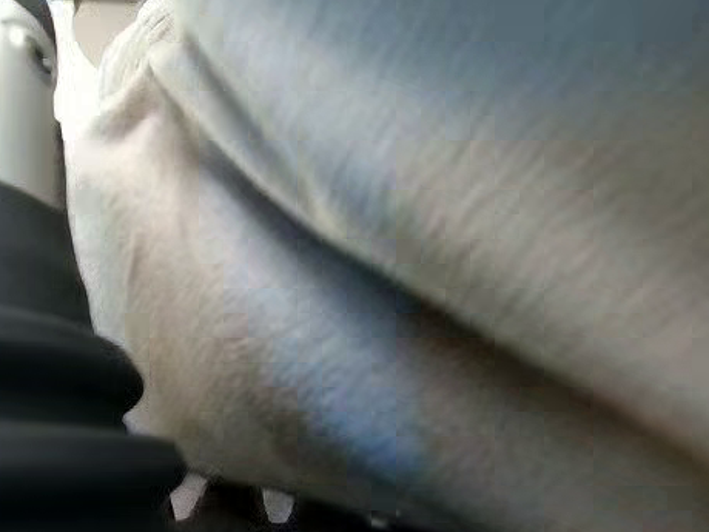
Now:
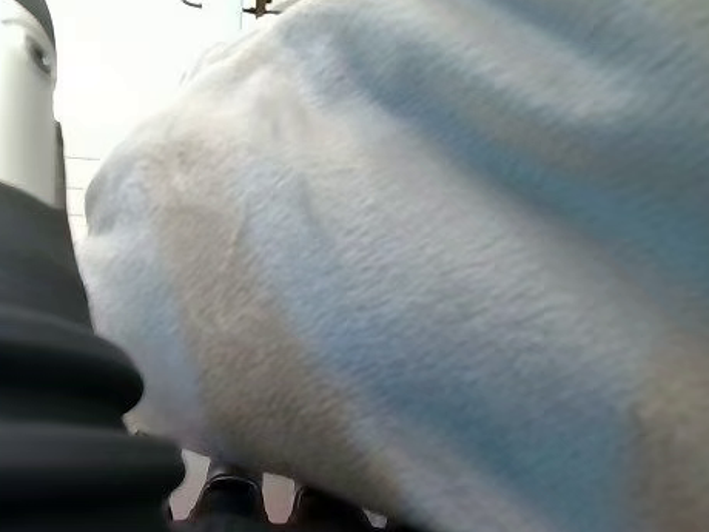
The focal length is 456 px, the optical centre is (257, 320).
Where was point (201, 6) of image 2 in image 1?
hidden
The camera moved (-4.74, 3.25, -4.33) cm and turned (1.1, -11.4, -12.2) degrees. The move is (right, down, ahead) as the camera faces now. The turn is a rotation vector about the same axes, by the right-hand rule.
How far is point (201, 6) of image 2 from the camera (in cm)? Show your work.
Same point in image 1: hidden, so can't triangulate
Estimated depth ~ 118.0 cm
